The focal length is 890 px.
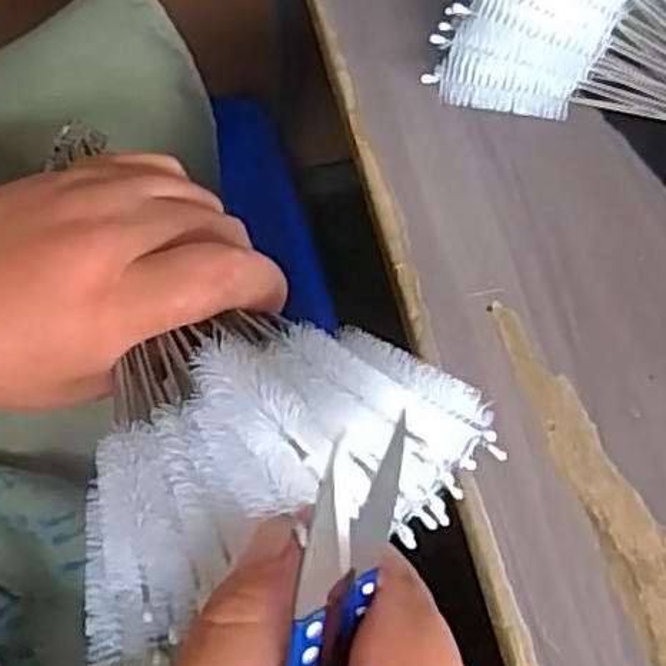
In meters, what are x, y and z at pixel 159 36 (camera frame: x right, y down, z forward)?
(-0.092, -0.158, 0.467)

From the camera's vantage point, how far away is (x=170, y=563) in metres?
0.246

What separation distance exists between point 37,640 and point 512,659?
0.226 metres

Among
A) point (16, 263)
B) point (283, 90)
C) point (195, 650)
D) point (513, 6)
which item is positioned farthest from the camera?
point (283, 90)

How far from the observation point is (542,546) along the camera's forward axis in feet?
0.999

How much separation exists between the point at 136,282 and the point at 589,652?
18.4cm

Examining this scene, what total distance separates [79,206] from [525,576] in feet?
0.627

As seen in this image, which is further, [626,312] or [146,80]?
[146,80]

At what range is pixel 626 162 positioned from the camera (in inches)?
15.13

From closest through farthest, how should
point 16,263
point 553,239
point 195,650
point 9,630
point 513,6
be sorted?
point 195,650 < point 16,263 < point 513,6 < point 553,239 < point 9,630

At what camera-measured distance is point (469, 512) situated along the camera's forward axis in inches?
11.92

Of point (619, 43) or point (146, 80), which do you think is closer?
point (619, 43)

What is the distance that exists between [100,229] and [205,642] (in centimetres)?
13.8

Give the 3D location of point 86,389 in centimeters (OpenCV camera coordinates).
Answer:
(-8.2, 1.8, 30.7)

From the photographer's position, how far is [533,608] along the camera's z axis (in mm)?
295

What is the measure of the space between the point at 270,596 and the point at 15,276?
136 mm

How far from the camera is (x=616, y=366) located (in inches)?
13.16

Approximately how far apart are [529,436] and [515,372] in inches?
1.02

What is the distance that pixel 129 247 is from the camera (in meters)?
0.284

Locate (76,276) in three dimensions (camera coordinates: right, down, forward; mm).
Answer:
(-79, -18, 281)

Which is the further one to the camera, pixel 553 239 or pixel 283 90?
pixel 283 90

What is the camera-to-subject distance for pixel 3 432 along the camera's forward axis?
40.4cm

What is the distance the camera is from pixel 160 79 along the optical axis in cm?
45.8
